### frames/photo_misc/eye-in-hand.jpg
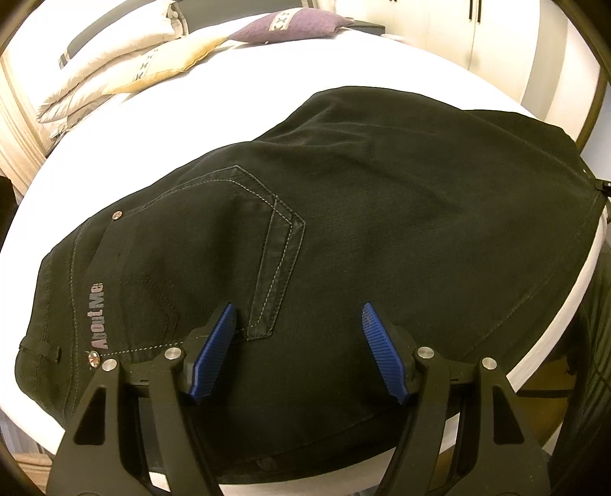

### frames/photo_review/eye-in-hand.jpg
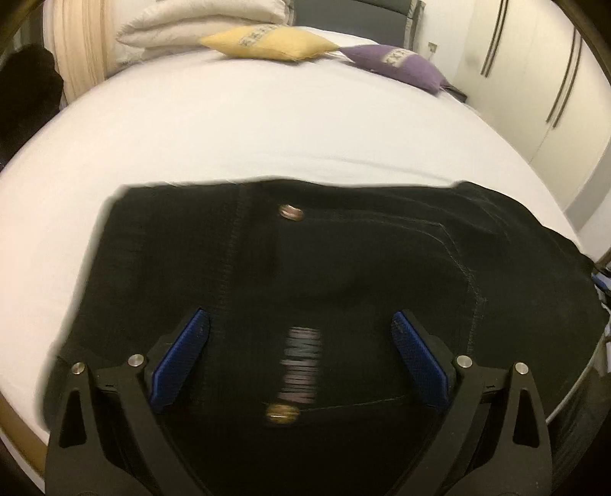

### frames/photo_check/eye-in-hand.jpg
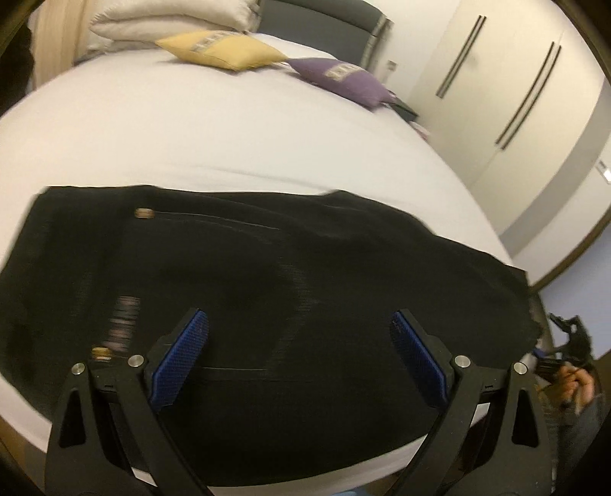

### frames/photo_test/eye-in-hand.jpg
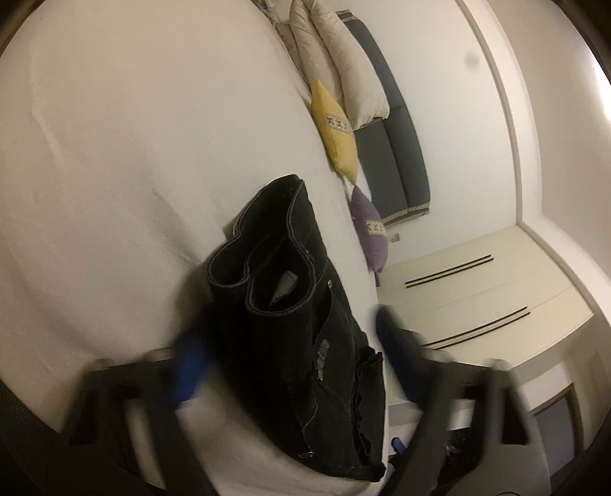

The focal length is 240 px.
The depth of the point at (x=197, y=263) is twelve centimetres.
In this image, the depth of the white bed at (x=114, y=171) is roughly eight centimetres.
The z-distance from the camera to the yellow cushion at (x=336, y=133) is seventy centimetres.
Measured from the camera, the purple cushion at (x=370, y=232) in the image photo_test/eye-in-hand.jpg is ninety-seven centimetres away.
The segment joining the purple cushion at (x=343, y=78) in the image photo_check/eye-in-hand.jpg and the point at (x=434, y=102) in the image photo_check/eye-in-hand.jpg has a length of one hundred fifty-one centimetres.
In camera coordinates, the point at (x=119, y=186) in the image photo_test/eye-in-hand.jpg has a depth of eight centimetres.
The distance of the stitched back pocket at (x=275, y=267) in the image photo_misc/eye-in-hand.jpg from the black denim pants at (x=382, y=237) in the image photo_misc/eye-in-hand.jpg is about six centimetres.
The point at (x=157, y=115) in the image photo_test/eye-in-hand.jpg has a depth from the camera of eleven centimetres.
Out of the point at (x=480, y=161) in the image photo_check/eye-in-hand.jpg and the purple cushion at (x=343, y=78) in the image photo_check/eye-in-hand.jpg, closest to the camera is the purple cushion at (x=343, y=78) in the image photo_check/eye-in-hand.jpg.
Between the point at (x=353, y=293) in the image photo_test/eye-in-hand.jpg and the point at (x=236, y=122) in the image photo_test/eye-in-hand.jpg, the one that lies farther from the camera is the point at (x=353, y=293) in the image photo_test/eye-in-hand.jpg.
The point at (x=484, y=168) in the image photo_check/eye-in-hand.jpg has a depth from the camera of one hundred twenty-seven centimetres.
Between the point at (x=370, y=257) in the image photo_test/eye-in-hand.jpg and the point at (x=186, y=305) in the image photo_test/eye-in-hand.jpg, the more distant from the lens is the point at (x=370, y=257) in the image photo_test/eye-in-hand.jpg.
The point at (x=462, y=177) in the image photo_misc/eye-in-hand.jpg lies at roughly fifteen centimetres from the camera.
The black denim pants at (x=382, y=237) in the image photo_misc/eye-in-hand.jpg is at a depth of fourteen centimetres.
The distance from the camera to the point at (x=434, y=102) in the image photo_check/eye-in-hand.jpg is one hundred sixty-three centimetres.
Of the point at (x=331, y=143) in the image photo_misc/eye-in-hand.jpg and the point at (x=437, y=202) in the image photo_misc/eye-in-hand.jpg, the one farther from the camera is the point at (x=331, y=143) in the image photo_misc/eye-in-hand.jpg.
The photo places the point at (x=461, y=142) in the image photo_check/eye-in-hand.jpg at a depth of one hundred forty-four centimetres.
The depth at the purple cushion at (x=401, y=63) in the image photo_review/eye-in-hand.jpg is sixty-one centimetres.
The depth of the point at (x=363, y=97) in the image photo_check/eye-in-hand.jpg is eighty-two centimetres.
